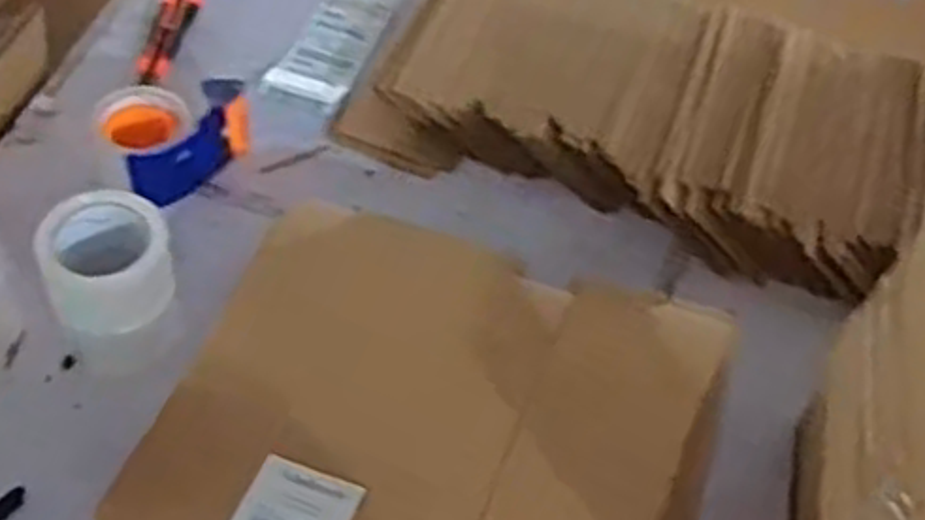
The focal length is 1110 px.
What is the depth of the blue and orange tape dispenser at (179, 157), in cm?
107.7
